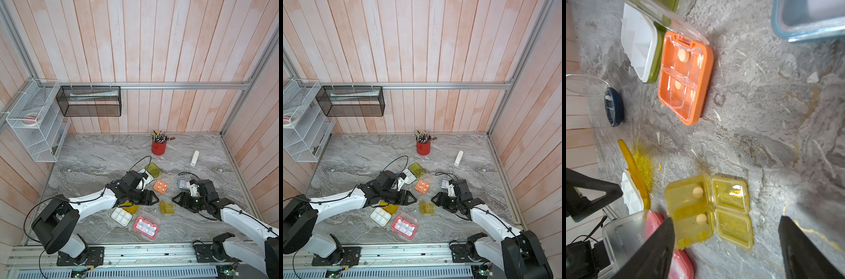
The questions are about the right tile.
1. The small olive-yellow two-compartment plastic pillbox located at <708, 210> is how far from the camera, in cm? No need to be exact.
Approximately 16cm
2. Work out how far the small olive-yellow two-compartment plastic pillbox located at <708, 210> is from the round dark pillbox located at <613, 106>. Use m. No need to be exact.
Approximately 0.27m
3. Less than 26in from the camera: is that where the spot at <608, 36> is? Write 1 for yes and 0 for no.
1
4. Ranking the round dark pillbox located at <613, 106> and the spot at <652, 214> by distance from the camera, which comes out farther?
The round dark pillbox located at <613, 106>
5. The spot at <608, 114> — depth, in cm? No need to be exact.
Approximately 36cm
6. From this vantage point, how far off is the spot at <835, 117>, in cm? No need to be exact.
Approximately 8cm
